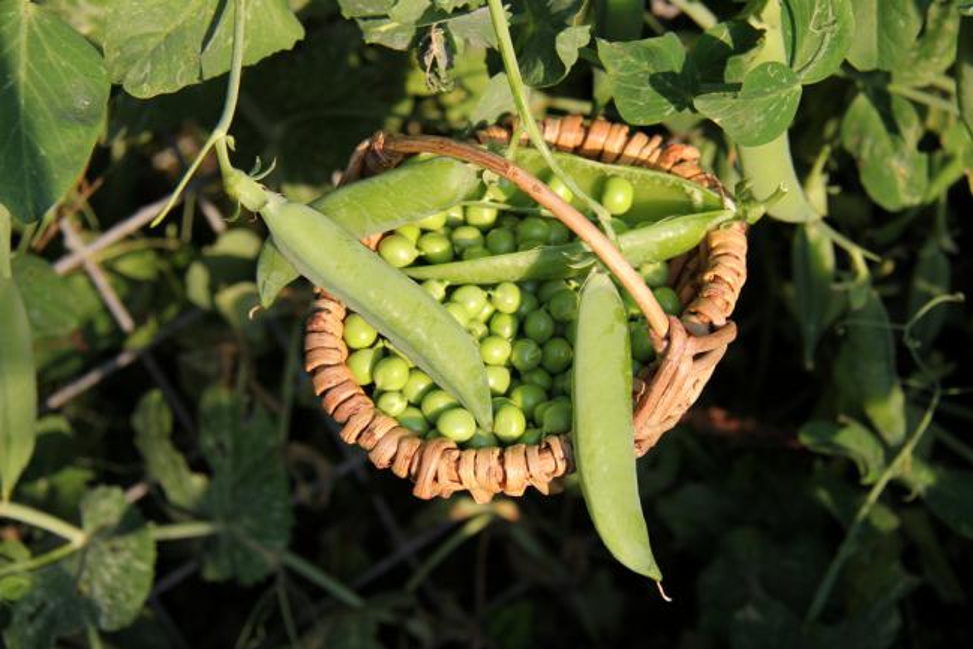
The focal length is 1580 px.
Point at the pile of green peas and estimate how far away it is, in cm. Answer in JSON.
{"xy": [496, 325], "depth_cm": 45.6}
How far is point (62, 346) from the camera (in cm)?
59.9
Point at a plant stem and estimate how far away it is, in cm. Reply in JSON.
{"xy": [867, 511], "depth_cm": 53.5}
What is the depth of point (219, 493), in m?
0.554
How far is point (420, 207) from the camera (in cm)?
41.9
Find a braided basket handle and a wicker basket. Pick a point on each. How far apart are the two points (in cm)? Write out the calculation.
Braided basket handle: pixel (541, 198), depth ≈ 39.1 cm
Wicker basket: pixel (652, 387), depth ≈ 39.4 cm
Offset across the image ≈ 5.5 cm
Depth offset = 39.4 − 39.1 = 0.3 cm
Straight-line distance = √(offset across the image² + depth offset²) = √(5.5² + 0.3²) = 5.5 cm
